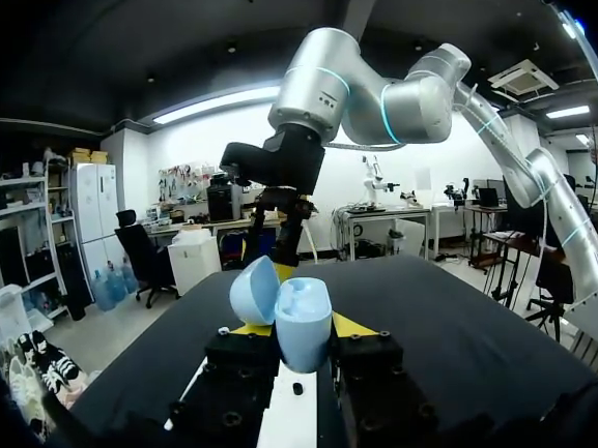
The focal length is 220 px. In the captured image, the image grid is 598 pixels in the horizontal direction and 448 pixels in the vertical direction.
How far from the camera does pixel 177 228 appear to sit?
8.605 feet

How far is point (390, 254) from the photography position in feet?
9.14

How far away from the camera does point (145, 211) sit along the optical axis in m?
3.12

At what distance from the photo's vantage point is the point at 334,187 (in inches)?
118.89

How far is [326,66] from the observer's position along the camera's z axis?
231 millimetres

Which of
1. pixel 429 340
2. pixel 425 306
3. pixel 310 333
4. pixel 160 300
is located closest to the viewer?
pixel 310 333

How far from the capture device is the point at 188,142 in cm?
310.9

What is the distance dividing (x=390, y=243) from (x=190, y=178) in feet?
10.37

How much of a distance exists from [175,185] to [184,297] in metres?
3.29

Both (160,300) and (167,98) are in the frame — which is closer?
(160,300)

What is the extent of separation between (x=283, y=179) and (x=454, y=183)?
10.760 ft

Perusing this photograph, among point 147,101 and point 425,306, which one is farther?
point 147,101

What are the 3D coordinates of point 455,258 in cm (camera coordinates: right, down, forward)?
(218.5, 46.2, 246.9)

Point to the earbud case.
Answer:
[301, 321]

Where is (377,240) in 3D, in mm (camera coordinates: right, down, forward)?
(1142, 237, 3033)

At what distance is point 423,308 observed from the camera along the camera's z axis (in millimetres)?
336

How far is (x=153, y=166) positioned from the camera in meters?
3.19

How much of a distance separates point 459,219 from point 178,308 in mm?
3867
